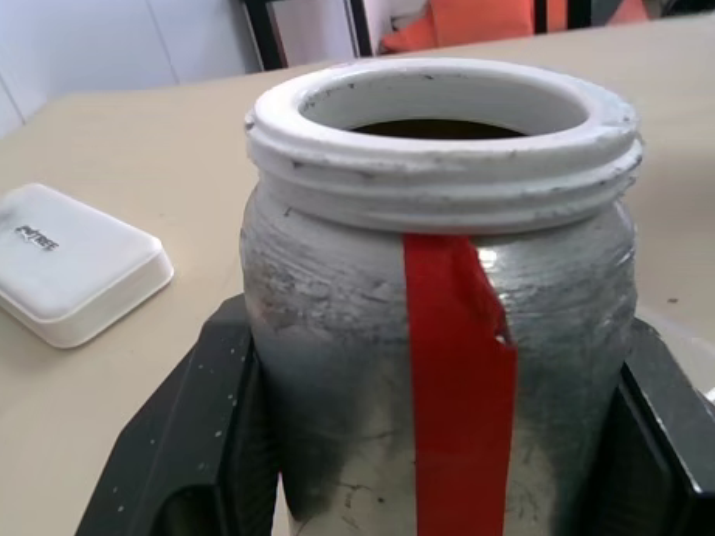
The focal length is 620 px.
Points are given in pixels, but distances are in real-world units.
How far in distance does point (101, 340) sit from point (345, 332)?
12.98 inches

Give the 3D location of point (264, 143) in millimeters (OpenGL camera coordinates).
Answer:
(-9, 13, -62)

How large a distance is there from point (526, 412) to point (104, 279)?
0.340 m

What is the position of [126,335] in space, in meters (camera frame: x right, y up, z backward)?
(-0.133, -0.039, -0.351)

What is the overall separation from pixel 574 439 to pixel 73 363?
33.3 cm

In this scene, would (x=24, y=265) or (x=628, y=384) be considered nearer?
(x=628, y=384)

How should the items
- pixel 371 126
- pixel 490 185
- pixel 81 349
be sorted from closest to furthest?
pixel 490 185 → pixel 371 126 → pixel 81 349

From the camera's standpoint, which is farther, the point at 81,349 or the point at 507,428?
the point at 81,349

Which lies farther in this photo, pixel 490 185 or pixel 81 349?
pixel 81 349

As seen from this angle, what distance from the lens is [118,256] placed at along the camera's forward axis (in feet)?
1.231

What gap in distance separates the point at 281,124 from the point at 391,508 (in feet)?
0.142

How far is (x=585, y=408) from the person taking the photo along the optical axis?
64 millimetres

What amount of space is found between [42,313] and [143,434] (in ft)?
1.056

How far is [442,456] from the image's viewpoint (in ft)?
0.205

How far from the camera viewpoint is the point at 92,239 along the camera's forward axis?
0.398 metres

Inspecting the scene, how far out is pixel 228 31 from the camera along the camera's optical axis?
1094mm

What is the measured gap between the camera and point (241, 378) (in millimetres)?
68

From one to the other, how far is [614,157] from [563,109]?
0.54 inches

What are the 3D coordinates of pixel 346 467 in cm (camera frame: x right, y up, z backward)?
(-0.1, -2.2, -6.7)

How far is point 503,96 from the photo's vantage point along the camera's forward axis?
0.075 m

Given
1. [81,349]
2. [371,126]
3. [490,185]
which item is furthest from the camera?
[81,349]

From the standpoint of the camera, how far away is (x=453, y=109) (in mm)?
77

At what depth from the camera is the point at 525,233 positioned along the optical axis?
0.058 meters
